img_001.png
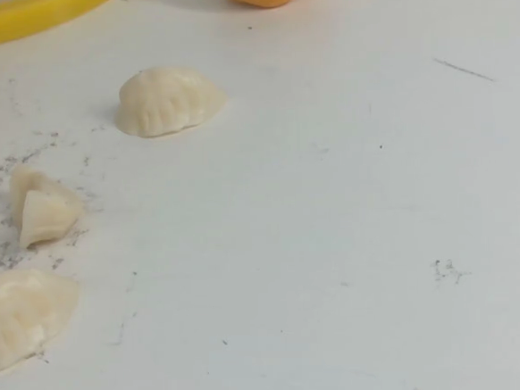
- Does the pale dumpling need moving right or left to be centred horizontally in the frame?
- right
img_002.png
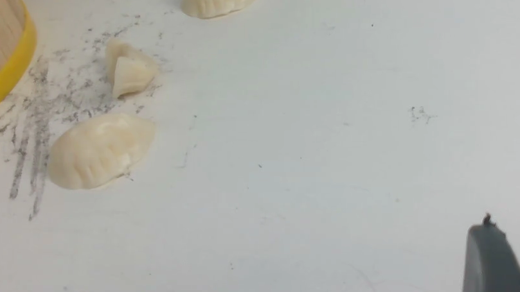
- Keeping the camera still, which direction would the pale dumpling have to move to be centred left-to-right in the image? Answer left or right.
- right
